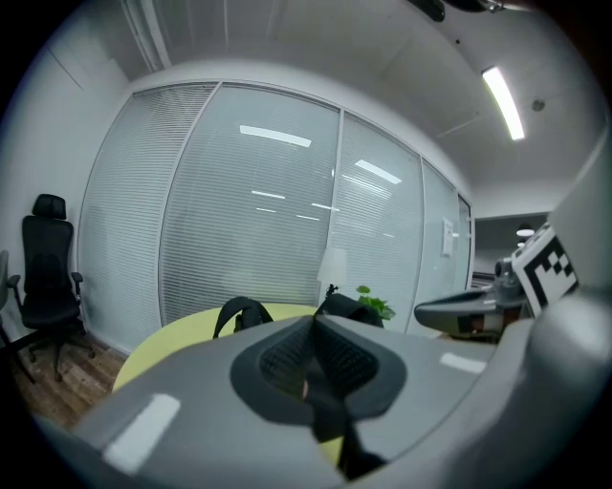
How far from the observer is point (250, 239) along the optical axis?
834 millimetres

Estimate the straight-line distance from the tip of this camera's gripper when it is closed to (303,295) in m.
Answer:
0.869

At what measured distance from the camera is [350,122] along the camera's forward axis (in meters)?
1.054

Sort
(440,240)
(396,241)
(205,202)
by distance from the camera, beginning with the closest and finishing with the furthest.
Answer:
(205,202) → (396,241) → (440,240)

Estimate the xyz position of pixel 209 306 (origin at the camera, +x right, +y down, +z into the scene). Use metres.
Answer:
(-0.609, 0.385, 0.754)

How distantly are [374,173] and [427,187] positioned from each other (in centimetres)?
92.0

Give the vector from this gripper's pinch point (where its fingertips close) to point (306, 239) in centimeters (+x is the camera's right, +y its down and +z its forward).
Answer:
(-1.9, -8.6, 82.7)

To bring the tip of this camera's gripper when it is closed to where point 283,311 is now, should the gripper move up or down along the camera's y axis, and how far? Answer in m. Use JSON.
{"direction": "down", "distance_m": 0.330}

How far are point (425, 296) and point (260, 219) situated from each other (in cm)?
188.5

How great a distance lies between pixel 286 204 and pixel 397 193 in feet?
3.448

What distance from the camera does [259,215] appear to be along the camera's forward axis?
85.0 centimetres

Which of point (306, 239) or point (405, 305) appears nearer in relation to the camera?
point (306, 239)

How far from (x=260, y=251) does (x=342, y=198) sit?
0.683 metres

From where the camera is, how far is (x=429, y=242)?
1.368 m

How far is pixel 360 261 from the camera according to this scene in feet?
3.456

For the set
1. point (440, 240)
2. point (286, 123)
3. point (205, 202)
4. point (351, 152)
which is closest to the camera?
point (205, 202)

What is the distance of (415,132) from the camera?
1360 millimetres

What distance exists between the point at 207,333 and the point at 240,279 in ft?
1.359

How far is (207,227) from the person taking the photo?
0.758 metres

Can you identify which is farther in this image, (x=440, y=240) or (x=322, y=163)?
(x=440, y=240)

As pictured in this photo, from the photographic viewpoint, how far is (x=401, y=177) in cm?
122.4

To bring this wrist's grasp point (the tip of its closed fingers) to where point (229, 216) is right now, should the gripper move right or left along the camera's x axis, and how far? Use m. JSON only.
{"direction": "left", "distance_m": 0.483}

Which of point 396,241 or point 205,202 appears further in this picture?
point 396,241

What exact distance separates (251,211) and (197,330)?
2.224 ft

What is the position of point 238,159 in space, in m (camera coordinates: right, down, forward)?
(-0.450, -0.548, 0.804)

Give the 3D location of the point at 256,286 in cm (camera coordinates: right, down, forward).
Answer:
(-31.7, 25.9, 84.3)

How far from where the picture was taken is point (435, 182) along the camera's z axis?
1.459 metres
